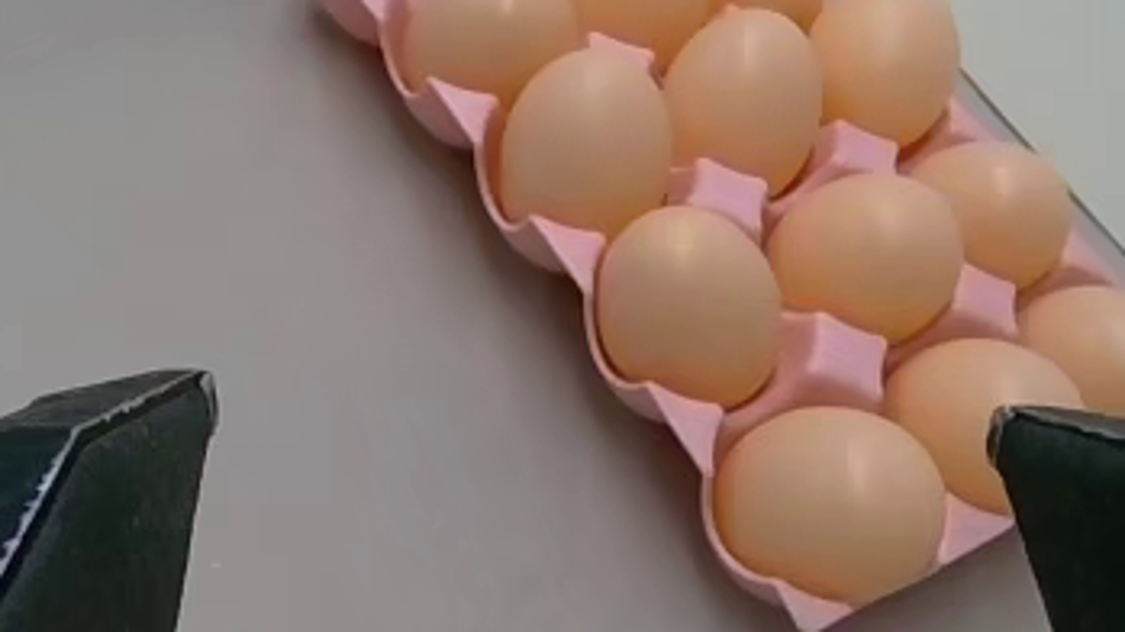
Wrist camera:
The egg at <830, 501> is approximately 42 millimeters in width.
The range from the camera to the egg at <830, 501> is 238 millimeters.
